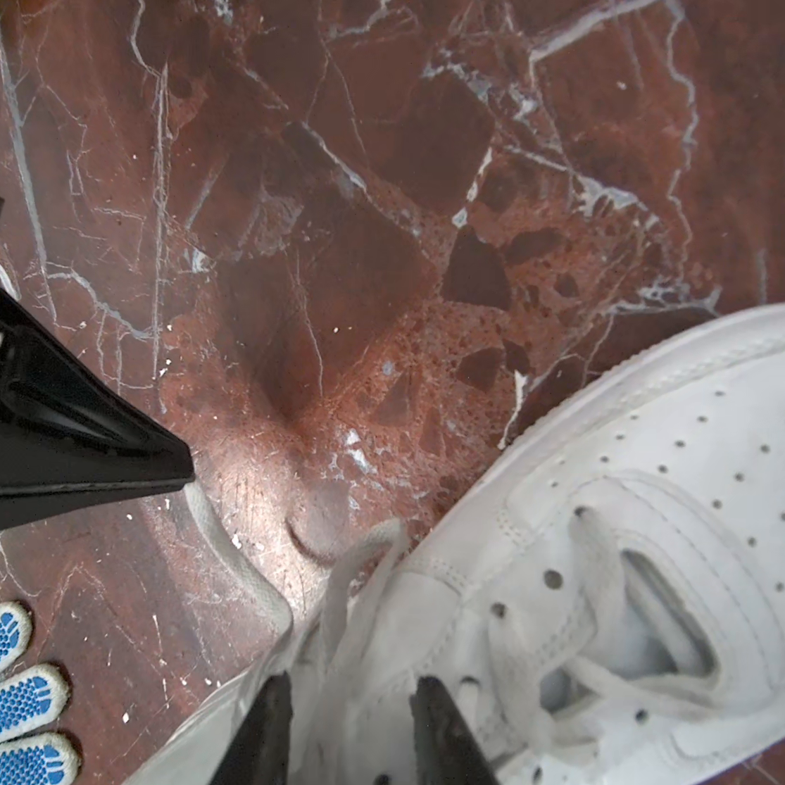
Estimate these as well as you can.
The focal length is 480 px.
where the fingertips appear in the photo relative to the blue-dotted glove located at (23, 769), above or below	above
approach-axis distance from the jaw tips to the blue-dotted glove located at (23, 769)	9.7 cm
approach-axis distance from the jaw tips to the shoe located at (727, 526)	1.6 cm
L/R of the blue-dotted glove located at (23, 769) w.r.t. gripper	left
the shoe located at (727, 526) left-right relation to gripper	right
